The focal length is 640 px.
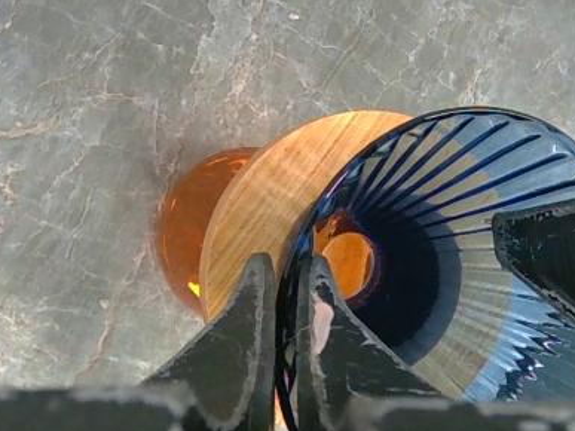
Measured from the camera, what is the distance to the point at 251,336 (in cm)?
9.8

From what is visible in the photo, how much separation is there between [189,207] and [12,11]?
11.7cm

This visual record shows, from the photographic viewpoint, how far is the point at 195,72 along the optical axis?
31.0cm

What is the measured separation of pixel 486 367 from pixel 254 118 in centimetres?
17.9

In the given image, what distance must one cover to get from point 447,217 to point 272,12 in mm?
175

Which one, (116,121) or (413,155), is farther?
(116,121)

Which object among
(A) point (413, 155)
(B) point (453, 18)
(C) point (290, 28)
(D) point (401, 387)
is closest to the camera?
(D) point (401, 387)

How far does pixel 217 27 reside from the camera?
1.022ft

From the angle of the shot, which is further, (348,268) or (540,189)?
(348,268)

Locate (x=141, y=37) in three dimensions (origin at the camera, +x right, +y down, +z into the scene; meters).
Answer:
(-0.069, -0.084, 0.301)

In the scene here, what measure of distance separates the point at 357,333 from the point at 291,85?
0.795 ft

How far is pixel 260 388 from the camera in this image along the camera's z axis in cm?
7.9

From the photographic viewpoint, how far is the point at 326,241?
0.193 metres

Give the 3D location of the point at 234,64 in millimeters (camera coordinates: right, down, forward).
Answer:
(-26, -75, 316)

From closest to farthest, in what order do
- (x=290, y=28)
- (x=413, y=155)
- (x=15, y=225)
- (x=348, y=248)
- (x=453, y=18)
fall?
(x=413, y=155) < (x=348, y=248) < (x=15, y=225) < (x=290, y=28) < (x=453, y=18)

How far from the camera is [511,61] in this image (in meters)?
0.365

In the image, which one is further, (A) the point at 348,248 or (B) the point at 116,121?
(B) the point at 116,121

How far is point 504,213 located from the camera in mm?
166

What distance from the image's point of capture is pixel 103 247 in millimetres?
305

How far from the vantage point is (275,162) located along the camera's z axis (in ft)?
0.585

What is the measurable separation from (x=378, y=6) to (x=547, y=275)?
0.720 feet

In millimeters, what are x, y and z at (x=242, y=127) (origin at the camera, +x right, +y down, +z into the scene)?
(-22, -44, 320)

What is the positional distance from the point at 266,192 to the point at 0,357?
0.186m
